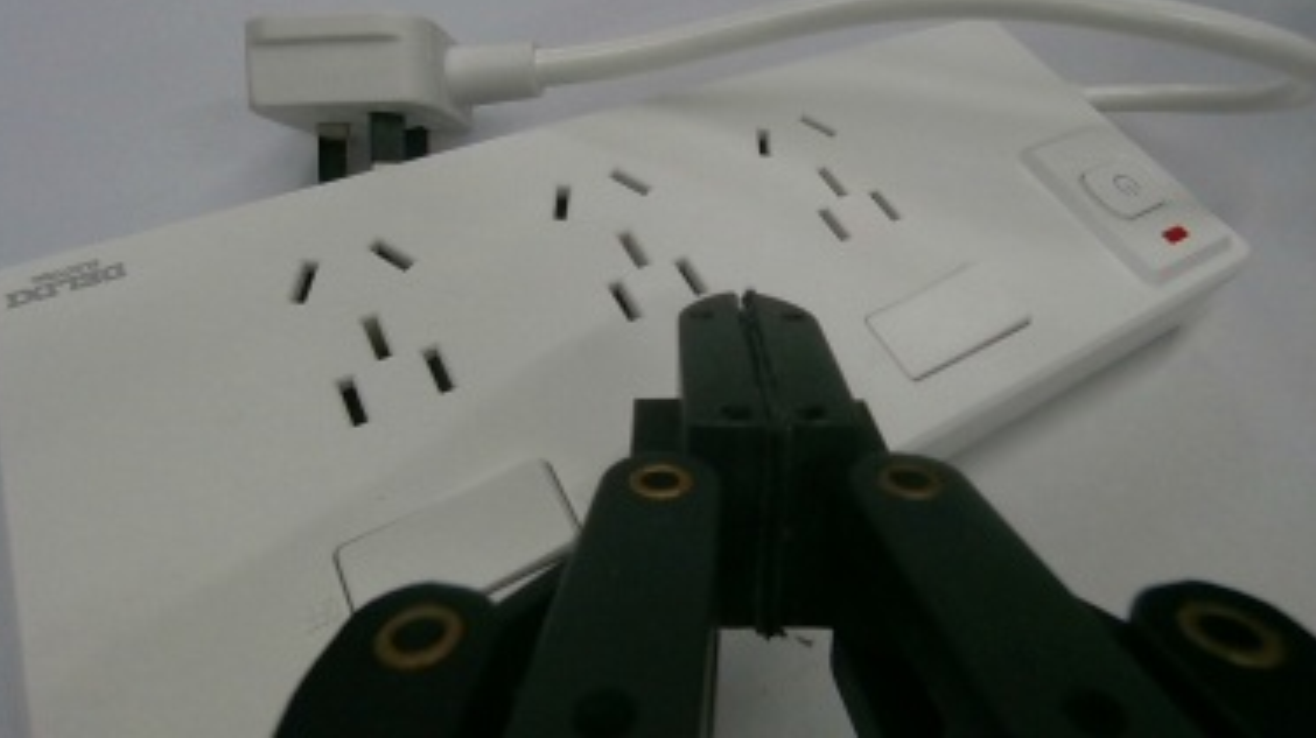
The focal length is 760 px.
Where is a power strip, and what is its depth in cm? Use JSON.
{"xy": [320, 379], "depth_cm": 10.9}
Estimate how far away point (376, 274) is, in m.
0.120
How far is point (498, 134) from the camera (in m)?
0.176
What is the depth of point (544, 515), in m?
0.102
